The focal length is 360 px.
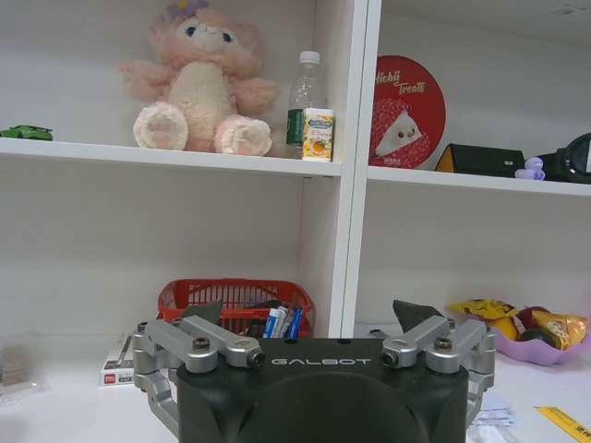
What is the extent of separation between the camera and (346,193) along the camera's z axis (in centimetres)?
50.2

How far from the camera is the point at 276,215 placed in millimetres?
729

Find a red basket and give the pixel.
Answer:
[235,305]

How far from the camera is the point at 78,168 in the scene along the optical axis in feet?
2.136

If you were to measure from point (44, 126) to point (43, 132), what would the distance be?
7.08 inches

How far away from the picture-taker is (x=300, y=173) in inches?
19.18

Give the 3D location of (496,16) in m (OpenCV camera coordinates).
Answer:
(0.402, -0.408, 0.700)

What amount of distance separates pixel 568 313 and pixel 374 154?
2.221 feet

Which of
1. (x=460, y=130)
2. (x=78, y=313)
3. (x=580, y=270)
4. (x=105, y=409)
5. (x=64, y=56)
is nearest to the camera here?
(x=105, y=409)

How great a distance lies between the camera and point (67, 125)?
2.096 ft

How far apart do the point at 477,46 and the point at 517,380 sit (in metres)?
0.664

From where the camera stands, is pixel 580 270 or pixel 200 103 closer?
pixel 200 103

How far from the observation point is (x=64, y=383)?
0.527 metres

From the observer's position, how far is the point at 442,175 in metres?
0.526

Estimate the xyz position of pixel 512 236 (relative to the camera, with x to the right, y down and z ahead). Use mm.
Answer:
(515, 29, 835)

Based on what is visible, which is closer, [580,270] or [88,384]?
[88,384]

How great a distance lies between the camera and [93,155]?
1.429ft

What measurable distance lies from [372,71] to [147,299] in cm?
56.8
